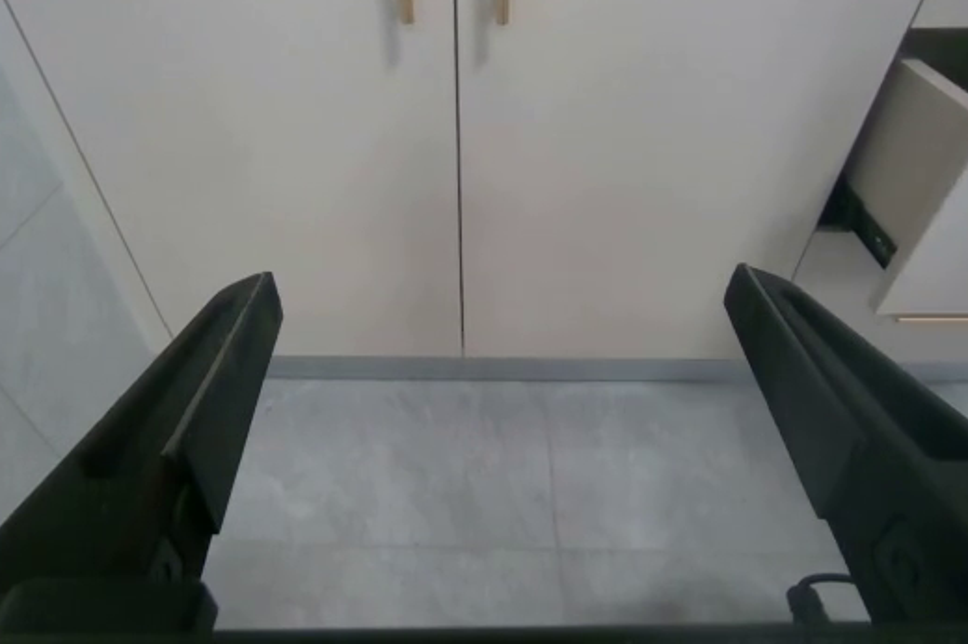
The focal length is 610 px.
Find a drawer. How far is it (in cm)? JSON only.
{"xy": [954, 161], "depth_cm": 50.6}
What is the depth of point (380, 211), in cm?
68.5
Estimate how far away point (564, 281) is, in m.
0.762
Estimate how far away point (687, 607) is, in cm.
72.2
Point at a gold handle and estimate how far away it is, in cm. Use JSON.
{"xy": [503, 19], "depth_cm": 52.6}
